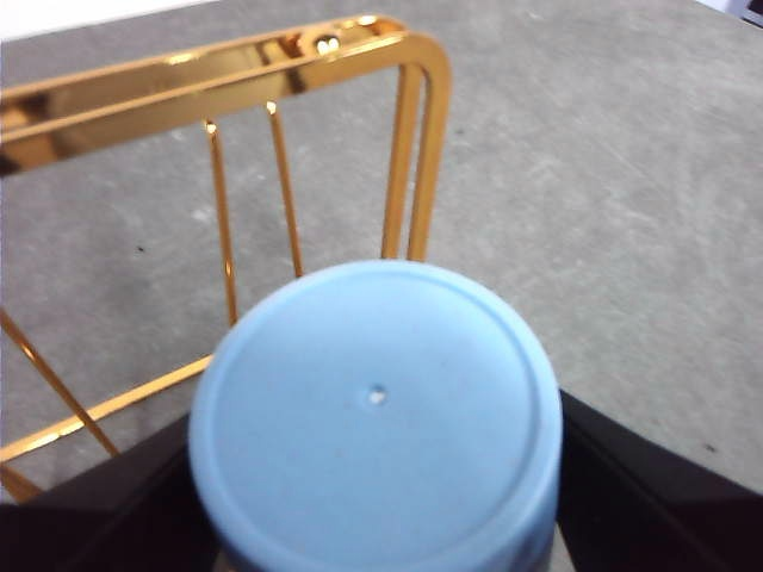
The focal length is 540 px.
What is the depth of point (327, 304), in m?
0.10
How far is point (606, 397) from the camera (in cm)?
25.6
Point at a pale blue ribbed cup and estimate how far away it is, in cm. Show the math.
Position in the image: (377, 414)
Edge pixels: (191, 416), (560, 416)
Size in pixels = 560 − 191 = 369 px
Real size ≈ 5.7 cm
Depth = focal length × real size / size in pixels = 540 × 5.7 / 369 = 8.3 cm
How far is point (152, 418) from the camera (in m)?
0.24
